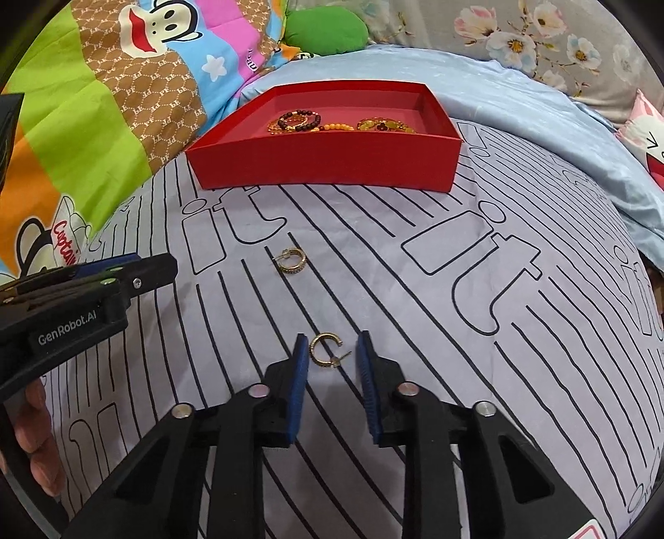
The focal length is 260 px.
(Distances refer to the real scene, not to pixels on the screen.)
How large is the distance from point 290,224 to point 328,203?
0.111 feet

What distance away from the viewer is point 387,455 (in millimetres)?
94

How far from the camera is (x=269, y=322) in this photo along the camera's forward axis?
140 millimetres

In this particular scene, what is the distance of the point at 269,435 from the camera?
0.06 meters

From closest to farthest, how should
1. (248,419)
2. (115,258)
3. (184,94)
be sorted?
(248,419)
(115,258)
(184,94)

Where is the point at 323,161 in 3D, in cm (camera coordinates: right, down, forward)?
(-0.8, -9.4, 18.9)

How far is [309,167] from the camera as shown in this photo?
0.20 metres

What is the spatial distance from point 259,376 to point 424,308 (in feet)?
0.31

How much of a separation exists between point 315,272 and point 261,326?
46 millimetres

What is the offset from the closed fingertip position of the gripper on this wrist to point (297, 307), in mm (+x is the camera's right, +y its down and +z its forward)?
(-21, -20, 15)

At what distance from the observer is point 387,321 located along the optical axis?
0.438 ft

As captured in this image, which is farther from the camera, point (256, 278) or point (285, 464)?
point (256, 278)

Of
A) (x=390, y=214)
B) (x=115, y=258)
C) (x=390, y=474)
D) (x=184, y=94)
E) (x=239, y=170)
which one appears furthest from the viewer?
(x=184, y=94)

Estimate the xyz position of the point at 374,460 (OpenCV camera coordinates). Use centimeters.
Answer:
(1.8, 8.1, 9.4)

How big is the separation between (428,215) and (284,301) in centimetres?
11.8

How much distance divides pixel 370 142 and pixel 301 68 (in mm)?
540

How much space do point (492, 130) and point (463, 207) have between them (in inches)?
8.80

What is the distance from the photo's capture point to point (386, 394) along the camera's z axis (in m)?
0.08

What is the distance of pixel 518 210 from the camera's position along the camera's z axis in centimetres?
17.5

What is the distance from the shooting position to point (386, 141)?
0.540ft

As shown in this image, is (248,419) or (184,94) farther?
(184,94)

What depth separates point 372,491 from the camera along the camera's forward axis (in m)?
0.08

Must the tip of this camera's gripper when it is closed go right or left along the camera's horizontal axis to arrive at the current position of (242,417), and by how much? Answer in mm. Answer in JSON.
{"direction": "left", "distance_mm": 27}

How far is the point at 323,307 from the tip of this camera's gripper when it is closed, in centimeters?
2.5

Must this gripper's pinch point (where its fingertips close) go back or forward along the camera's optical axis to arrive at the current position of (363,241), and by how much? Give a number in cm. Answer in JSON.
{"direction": "forward", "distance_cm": 3.7}

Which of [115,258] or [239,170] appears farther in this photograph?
[239,170]

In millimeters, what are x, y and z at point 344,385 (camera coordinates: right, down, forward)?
(6, 51, 117)
